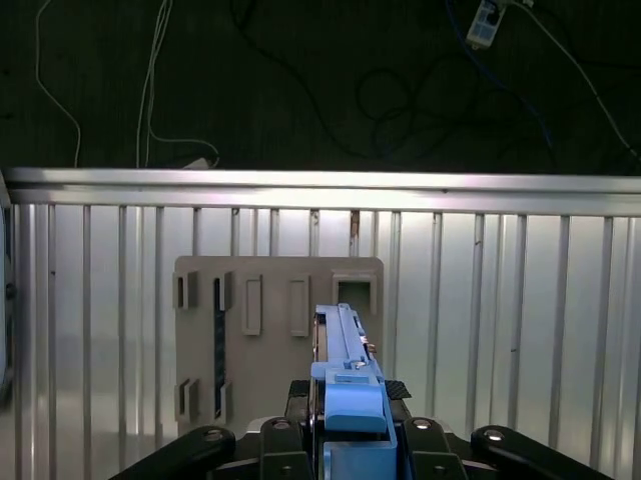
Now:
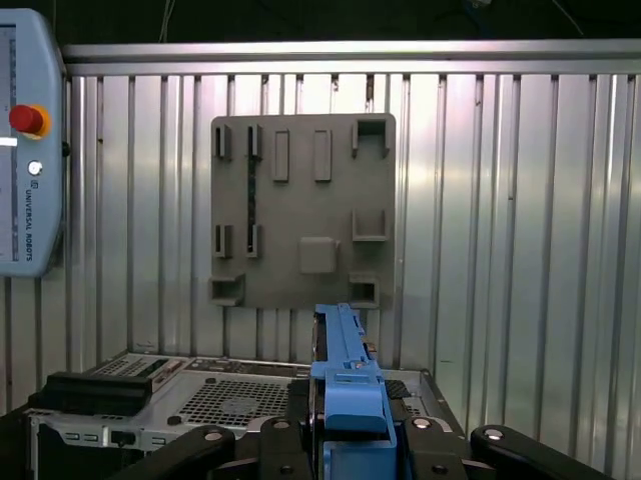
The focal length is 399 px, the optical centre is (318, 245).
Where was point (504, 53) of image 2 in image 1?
[508, 190]
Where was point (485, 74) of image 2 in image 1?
[486, 213]
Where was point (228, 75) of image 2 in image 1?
[194, 207]
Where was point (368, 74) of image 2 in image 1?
[352, 210]
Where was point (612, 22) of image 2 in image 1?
[617, 66]
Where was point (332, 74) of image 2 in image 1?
[311, 209]
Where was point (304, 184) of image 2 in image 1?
[279, 339]
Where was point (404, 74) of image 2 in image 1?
[393, 211]
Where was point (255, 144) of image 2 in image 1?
[223, 297]
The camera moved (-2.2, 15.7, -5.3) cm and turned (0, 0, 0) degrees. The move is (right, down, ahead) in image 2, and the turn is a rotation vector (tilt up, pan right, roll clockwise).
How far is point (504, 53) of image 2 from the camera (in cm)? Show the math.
In image 1: (508, 190)
Lens distortion: small
Corrected for the turn = (508, 190) rotated by (0, 0, 0) degrees = (508, 190)
Parallax in y = 190 - 53 = 137 px
Pixels from centre = 190 - 245 = -55 px
Depth = (focal length * move down - pixels from centre * move ahead) / parallax = (399 * 15.7 - (-55) * (-5.3)) / 137 = (6264.3 - 291.5) / 137 = 5972.8 / 137 = 43.6 cm
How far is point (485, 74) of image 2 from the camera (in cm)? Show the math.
In image 1: (486, 213)
Lens distortion: small
Corrected for the turn = (486, 213) rotated by (0, 0, 0) degrees = (486, 213)
Parallax in y = 213 - 74 = 139 px
Pixels from centre = 213 - 245 = -32 px
Depth = (focal length * move down - pixels from centre * move ahead) / parallax = (399 * 15.7 - (-32) * (-5.3)) / 139 = (6264.3 - 169.6) / 139 = 6094.7 / 139 = 43.8 cm
